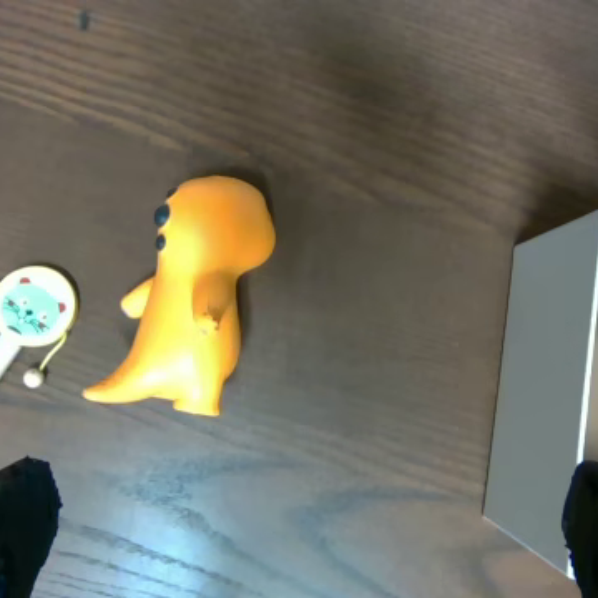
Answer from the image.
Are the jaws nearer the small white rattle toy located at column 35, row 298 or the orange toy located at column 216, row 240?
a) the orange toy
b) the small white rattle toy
a)
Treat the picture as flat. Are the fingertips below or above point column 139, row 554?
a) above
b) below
a)
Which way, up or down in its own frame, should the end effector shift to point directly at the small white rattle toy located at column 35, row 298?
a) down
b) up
a)
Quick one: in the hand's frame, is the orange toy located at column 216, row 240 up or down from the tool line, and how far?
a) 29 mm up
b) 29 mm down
b)
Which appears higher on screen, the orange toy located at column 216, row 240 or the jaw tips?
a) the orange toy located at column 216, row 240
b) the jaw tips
a)
